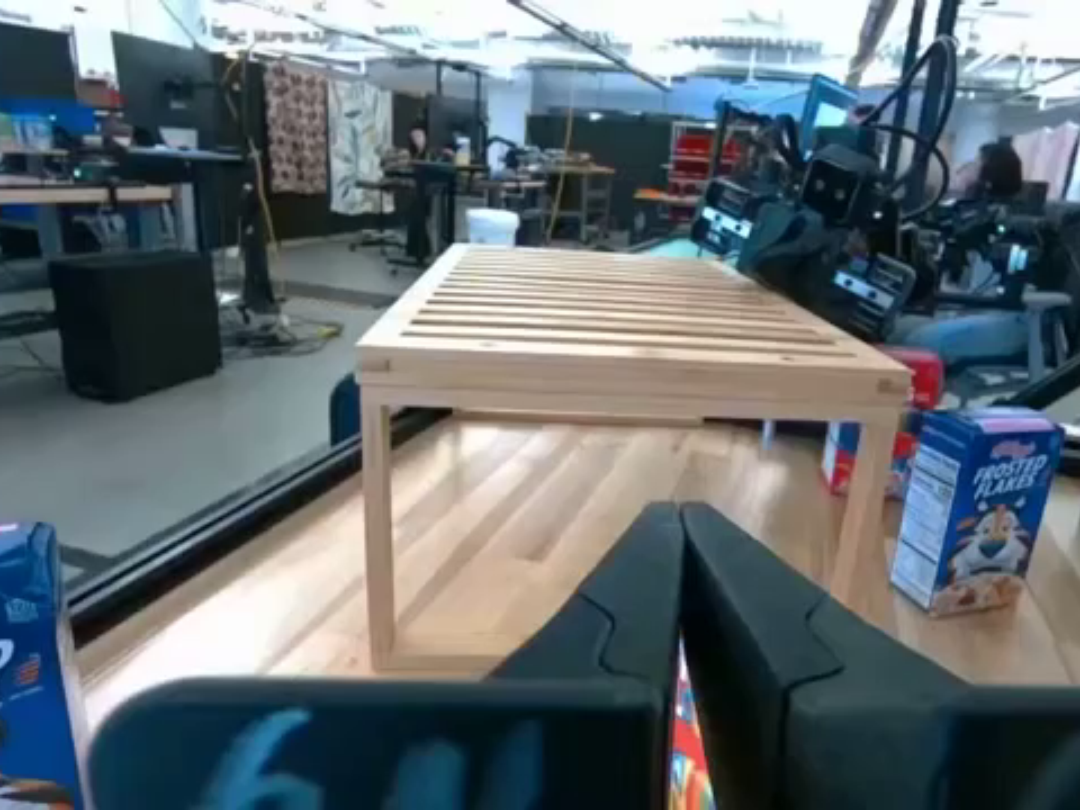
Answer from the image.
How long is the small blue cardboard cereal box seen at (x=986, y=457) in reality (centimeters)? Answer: roughly 12.9 cm
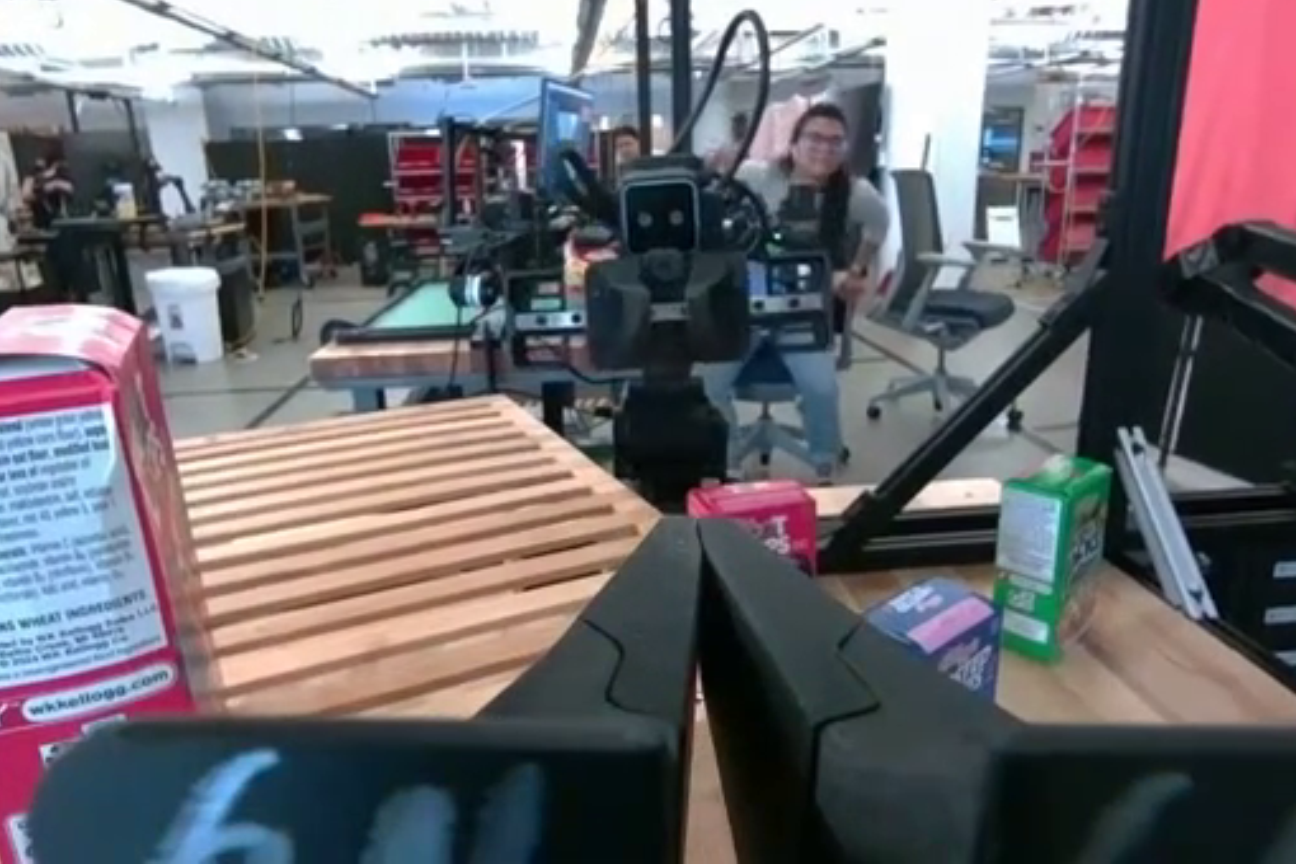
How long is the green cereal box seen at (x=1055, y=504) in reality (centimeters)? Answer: roughly 13.5 cm
